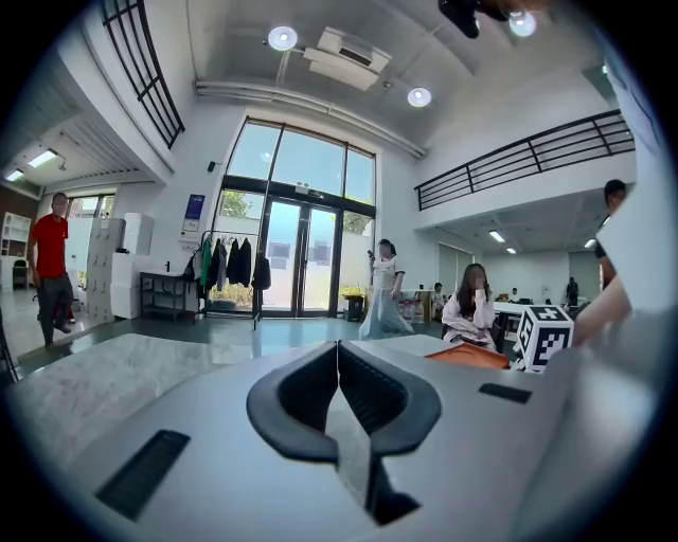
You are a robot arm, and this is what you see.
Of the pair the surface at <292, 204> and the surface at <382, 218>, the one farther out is the surface at <382, 218>.
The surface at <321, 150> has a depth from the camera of 3.25 meters.
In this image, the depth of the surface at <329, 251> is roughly 3.33 meters.
